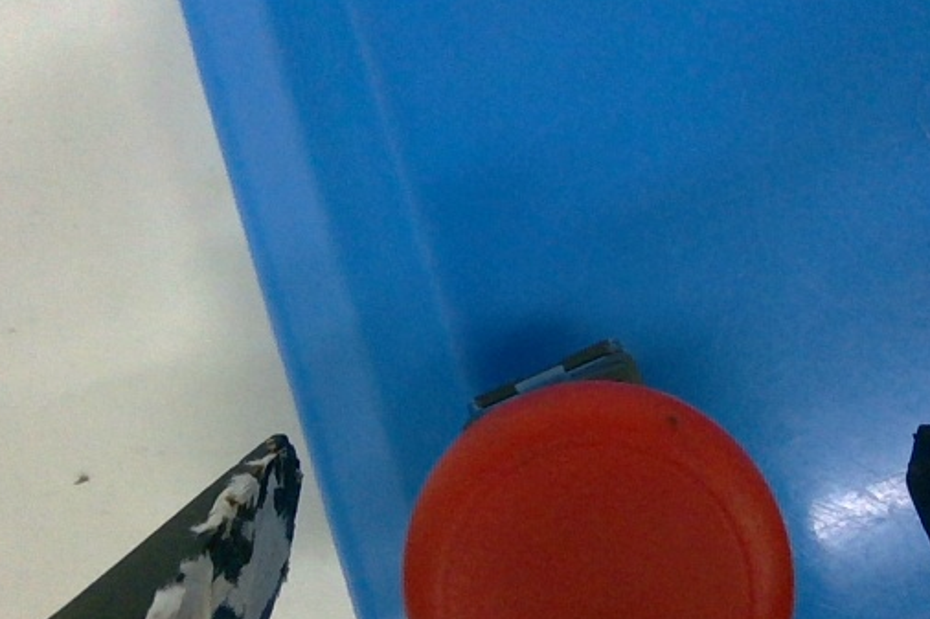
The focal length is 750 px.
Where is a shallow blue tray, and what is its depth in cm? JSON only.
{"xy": [675, 56], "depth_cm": 15.7}
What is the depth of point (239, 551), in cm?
8.1
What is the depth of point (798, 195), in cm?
15.5
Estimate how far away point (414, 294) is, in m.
0.146
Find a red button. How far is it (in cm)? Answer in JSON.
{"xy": [598, 551], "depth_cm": 7.7}
